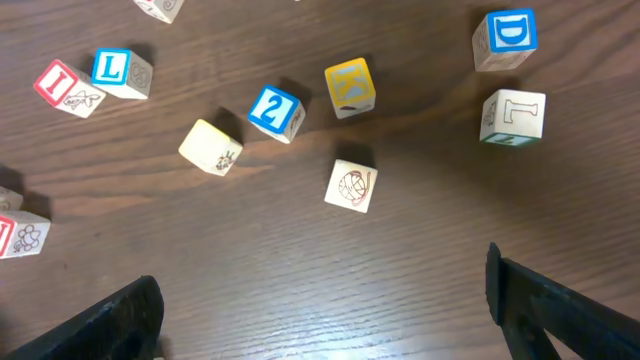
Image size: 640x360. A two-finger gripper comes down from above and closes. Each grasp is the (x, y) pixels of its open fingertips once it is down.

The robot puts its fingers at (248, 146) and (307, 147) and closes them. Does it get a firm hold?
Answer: No

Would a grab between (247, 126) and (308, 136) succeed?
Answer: Yes

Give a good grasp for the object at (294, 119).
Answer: [[243, 98], [322, 137]]

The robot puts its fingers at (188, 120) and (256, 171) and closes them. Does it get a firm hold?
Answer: Yes

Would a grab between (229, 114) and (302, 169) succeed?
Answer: No

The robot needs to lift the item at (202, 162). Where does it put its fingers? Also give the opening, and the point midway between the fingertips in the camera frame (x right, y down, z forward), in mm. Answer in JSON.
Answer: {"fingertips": [[184, 128], [246, 181]], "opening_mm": 70, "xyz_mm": [-82, -19, 260]}

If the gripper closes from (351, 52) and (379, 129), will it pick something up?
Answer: Yes

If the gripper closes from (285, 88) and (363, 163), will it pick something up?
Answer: No

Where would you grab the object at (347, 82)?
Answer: [[317, 104], [382, 85]]

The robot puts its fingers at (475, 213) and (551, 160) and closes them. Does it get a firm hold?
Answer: No

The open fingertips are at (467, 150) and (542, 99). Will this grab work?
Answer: Yes

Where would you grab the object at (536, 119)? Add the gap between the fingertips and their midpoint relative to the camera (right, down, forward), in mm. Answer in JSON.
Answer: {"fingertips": [[452, 148], [555, 100]], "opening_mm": 82, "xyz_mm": [138, -40, 238]}

